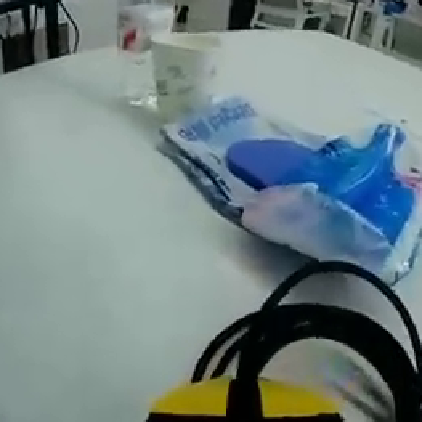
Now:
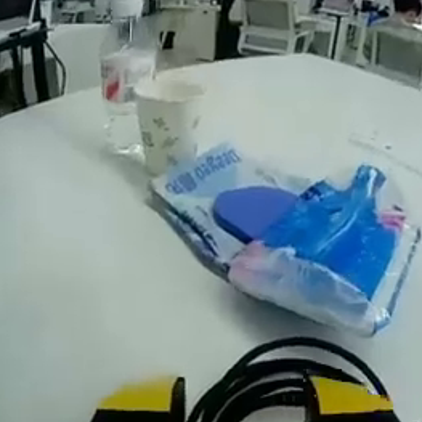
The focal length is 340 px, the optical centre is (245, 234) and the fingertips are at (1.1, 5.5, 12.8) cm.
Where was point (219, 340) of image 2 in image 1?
[230, 289]
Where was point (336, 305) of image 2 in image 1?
[358, 249]
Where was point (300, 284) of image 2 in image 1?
[321, 223]
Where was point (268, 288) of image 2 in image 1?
[286, 229]
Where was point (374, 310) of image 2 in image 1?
[396, 258]
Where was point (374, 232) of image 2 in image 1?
[392, 190]
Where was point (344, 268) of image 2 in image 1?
[365, 213]
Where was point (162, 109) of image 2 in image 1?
[179, 57]
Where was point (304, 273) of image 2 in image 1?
[325, 211]
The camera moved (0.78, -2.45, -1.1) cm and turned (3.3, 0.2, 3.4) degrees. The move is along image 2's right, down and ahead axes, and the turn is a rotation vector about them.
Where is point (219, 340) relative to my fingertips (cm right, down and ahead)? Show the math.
Same point in image 1: (230, 289)
Lens distortion: too large to triangulate
Depth ≈ 20.0 cm
Right of the camera ≈ -1.6 cm
Down from the camera ≈ 6.5 cm
Offset = (right, down, depth) − fingertips = (-1.6, 6.5, 20.0) − (1.1, 5.5, 12.8) = (-2.7, 1.0, 7.2) cm
Between the fingers? no
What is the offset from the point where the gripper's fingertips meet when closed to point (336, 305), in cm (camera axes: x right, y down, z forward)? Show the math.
Same point in image 1: (358, 249)
Lens distortion: small
Corrected for the turn = (358, 249) rotated by (-3.3, -0.2, -3.4) degrees = (358, 262)
Shift in y = 262 − 305 = -43 px
Pixels from centre = 262 − 234 = 28 px
Depth = (focal length × move down − pixels from centre × move ahead) ÷ shift = (340 × (-2.45) − 28 × (-1.1)) ÷ (-43) = (-833 − (-30.8)) ÷ (-43) = -802.2 ÷ (-43) = 18.7 cm
Right of the camera ≈ 5.2 cm
Down from the camera ≈ 4.1 cm
Offset = (right, down, depth) − fingertips = (5.2, 4.1, 18.7) − (1.1, 5.5, 12.8) = (4.1, -1.4, 5.9) cm
Between the fingers? no
